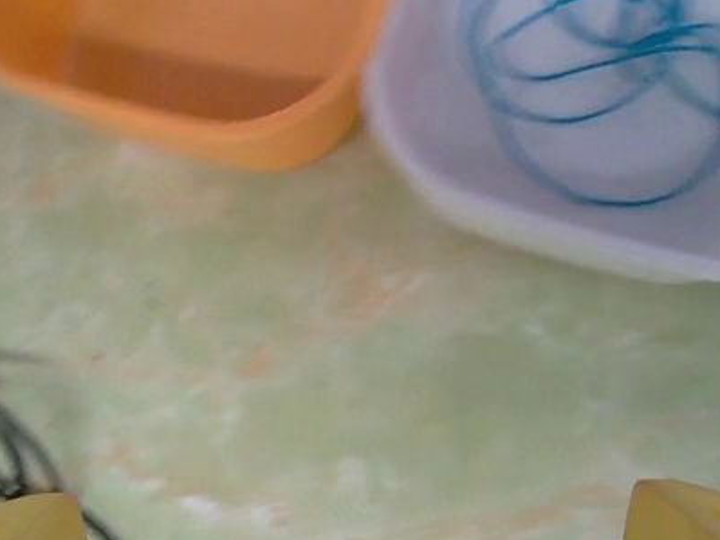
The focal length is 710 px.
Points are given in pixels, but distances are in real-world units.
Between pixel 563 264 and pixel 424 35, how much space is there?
0.343ft

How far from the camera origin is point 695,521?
0.078 m

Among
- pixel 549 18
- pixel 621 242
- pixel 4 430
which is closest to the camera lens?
pixel 621 242

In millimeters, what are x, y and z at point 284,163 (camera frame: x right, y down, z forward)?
(-30, -42, 274)

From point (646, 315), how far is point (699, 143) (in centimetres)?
7.3

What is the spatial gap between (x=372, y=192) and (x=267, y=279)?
55mm

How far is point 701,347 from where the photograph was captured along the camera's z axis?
0.873 feet

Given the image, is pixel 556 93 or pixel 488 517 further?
pixel 556 93

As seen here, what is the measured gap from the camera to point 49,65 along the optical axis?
295 mm

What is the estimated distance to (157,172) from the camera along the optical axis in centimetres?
29.7

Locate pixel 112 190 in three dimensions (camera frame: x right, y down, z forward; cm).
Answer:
(-10.6, -3.4, 29.6)

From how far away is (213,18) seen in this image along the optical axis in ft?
1.005

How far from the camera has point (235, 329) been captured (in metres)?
0.279

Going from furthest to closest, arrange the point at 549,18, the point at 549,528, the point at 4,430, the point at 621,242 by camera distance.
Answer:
the point at 549,18, the point at 4,430, the point at 549,528, the point at 621,242

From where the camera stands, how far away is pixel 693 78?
0.286 m

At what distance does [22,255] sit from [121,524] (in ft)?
0.387

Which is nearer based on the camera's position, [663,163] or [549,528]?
[549,528]

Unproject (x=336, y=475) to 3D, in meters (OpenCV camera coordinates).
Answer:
(-0.009, 0.077, 0.264)

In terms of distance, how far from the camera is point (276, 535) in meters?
0.261

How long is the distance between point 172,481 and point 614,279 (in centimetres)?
18.6

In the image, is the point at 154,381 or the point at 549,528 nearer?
the point at 549,528

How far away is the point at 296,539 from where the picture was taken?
260mm

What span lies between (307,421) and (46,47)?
193 millimetres
